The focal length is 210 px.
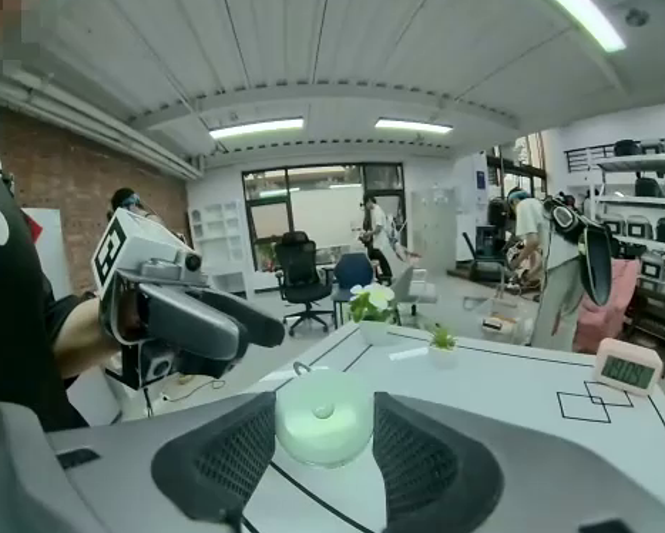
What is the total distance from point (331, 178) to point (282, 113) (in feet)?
5.92

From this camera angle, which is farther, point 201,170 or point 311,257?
point 201,170

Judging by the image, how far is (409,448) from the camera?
6.9cm

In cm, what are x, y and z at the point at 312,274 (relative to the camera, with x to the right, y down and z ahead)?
(-24.5, 9.5, 263.5)

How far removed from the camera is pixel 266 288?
4.21m

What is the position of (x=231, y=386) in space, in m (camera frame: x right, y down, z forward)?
(-0.813, 0.958, 1.465)

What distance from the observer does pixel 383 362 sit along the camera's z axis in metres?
0.43

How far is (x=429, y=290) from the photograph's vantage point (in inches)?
76.92

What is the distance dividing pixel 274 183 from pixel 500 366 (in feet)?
14.90

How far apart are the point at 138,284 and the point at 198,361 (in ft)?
0.30

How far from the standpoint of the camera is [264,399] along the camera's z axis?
0.09m

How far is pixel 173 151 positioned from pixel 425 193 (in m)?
4.63

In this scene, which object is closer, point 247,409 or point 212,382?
point 247,409

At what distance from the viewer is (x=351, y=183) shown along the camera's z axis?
175.09 inches

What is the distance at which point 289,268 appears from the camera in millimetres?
2533

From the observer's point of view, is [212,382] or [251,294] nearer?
[212,382]

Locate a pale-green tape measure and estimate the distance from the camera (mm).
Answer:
(325,415), 97 mm

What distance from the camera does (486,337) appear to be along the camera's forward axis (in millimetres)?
1710
